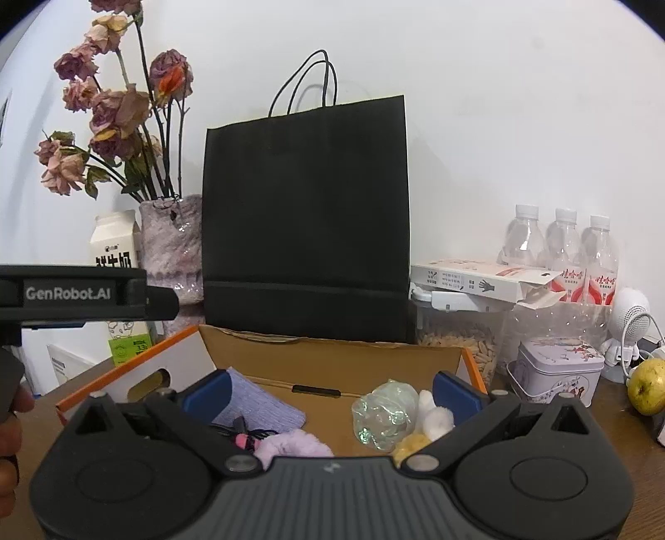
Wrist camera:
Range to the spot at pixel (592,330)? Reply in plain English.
The estimated depth of the spot at pixel (592,330) from the camera is 314 mm.
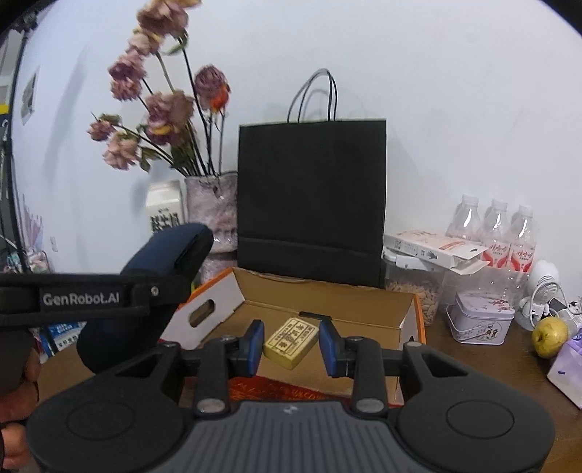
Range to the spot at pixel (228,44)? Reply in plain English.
The estimated depth of the spot at pixel (228,44) from the camera is 454 mm.
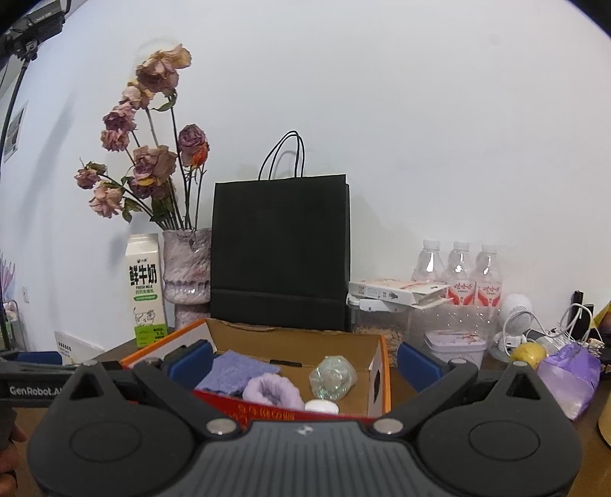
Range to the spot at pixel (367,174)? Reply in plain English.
The estimated depth of the spot at pixel (367,174) from the camera is 530 mm.
